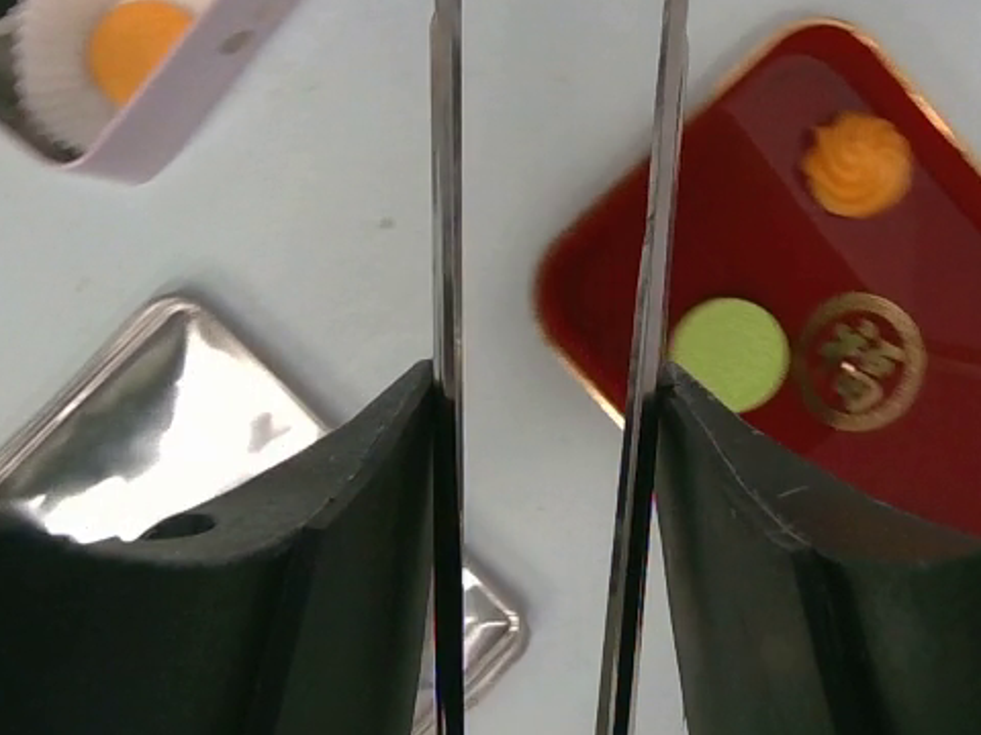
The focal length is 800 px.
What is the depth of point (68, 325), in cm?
29.8
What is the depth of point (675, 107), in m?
0.311
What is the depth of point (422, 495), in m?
0.121
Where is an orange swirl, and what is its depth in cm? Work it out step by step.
Position in the image: (857, 166)
Opposite edges: (809, 192), (903, 138)
Apparent size = √((903 - 809)² + (192 - 138)²) = 108 px
Real size ≈ 4.1 cm
Distance from the camera = focal length × real size / apparent size = 800 × 4.1 / 108 = 30.4 cm
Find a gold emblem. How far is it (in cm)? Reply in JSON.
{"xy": [863, 360], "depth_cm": 31.9}
